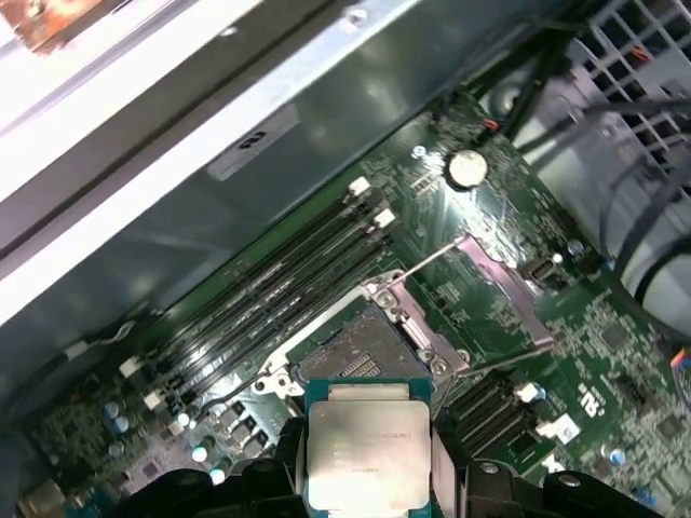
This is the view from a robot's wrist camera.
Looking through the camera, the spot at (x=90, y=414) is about nine inches away.
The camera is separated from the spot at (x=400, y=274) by nine inches.
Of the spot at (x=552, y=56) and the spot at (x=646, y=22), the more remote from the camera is the spot at (x=552, y=56).
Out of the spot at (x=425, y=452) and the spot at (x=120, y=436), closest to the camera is the spot at (x=425, y=452).
